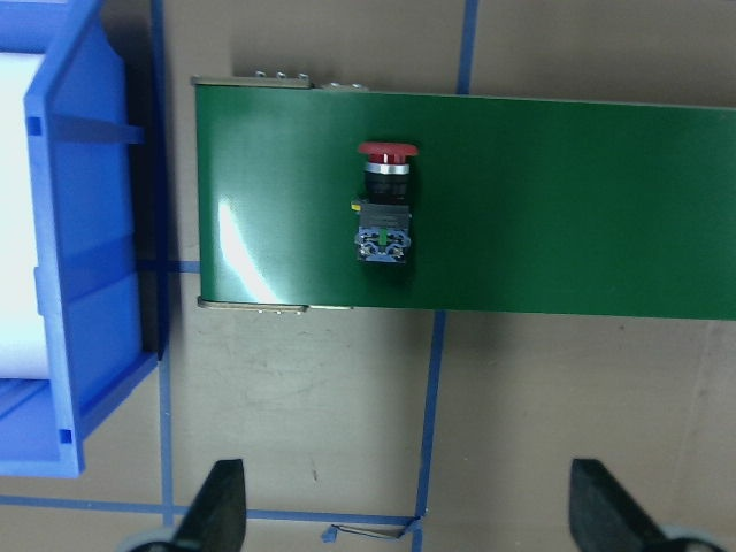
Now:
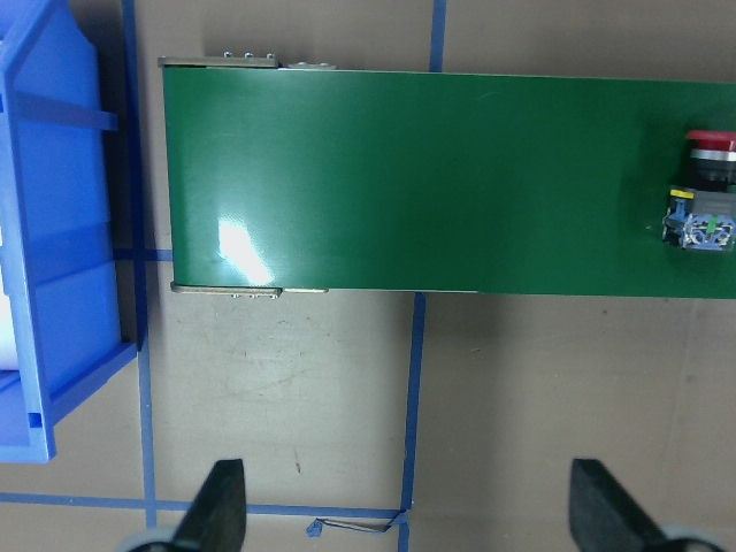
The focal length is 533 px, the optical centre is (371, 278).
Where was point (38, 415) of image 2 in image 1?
[69, 432]
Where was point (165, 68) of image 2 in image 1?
[197, 87]
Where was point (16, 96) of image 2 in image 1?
[53, 118]
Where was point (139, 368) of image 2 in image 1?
[160, 377]
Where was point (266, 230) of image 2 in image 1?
[293, 248]
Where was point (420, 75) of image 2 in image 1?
[446, 98]
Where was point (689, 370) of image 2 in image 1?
[701, 386]
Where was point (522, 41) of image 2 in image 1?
[547, 62]
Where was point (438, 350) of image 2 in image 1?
[456, 363]
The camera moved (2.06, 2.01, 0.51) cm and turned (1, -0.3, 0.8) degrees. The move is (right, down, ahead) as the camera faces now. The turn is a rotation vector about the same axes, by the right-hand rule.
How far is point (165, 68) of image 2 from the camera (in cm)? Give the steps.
In image 1: (197, 87)
Lens distortion: small
With the camera's turn undone = (197, 87) rotated by (-1, 0.3, -0.8) degrees = (199, 100)
Parallax in x = 199 - 165 = 34 px
Pixels from centre = 199 - 371 = -172 px
Depth = (focal length * move right - pixels from centre * move ahead) / parallax = (533 * 2.06 - (-172) * 0.51) / 34 = (1097.98 - (-87.72)) / 34 = 1185.7 / 34 = 34.9 cm
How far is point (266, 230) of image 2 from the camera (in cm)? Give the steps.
In image 1: (293, 248)
Lens distortion: small
With the camera's turn undone = (293, 248) rotated by (-1, 0.3, -0.8) degrees = (296, 258)
Parallax in x = 296 - 266 = 30 px
Pixels from centre = 296 - 371 = -75 px
Depth = (focal length * move right - pixels from centre * move ahead) / parallax = (533 * 2.06 - (-75) * 0.51) / 30 = (1097.98 - (-38.25)) / 30 = 1136.23 / 30 = 37.9 cm
